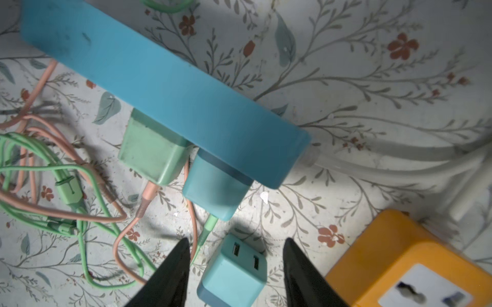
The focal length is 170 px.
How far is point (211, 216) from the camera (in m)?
0.131
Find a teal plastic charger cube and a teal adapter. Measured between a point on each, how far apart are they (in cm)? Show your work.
Teal plastic charger cube: pixel (154, 151), depth ≈ 11.4 cm
Teal adapter: pixel (216, 188), depth ≈ 11.5 cm
Gap across the image ≈ 4.6 cm
Depth gap = 11.5 − 11.4 = 0.1 cm
Distance = √(gap across the image² + depth gap²) = √(4.6² + 0.1²) = 4.6 cm
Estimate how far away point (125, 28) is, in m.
0.077
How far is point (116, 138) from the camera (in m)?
0.154
